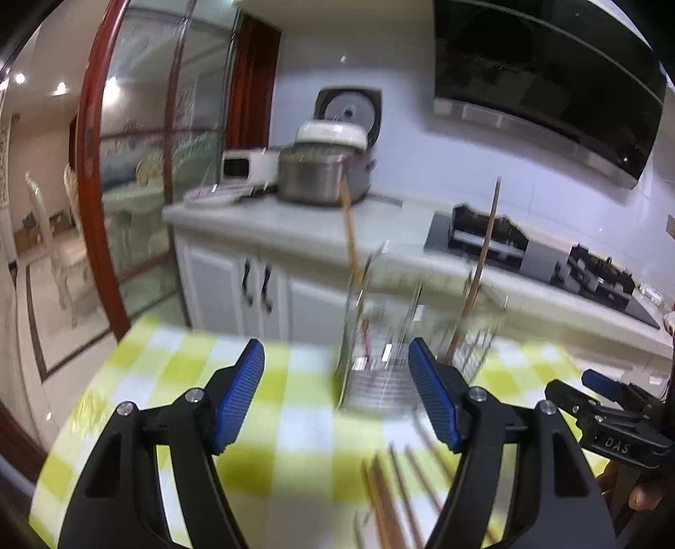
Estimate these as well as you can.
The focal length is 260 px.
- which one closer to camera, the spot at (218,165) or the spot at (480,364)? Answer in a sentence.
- The nearer one is the spot at (480,364).
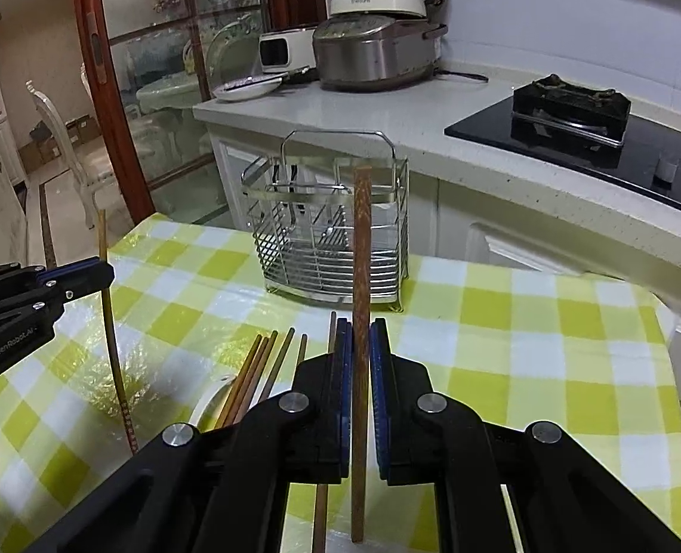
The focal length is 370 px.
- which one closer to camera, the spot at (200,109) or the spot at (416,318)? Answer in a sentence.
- The nearer one is the spot at (416,318).
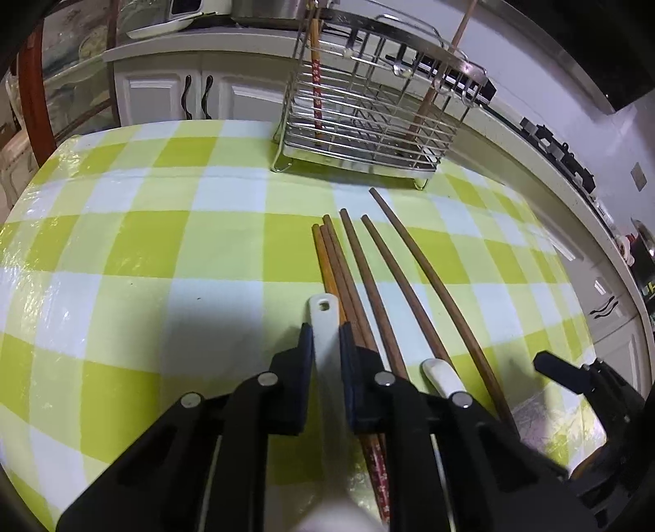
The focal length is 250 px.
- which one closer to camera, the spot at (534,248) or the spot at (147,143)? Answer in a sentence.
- The nearer one is the spot at (147,143).
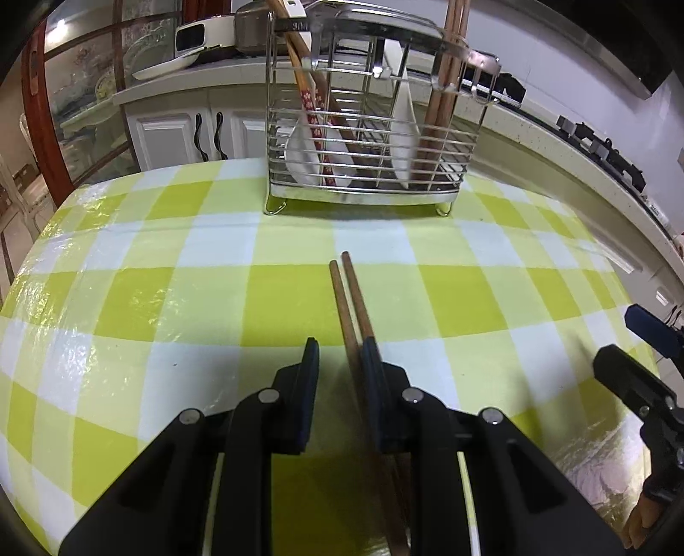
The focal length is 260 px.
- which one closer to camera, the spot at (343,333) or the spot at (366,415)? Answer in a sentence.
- The nearer one is the spot at (366,415).
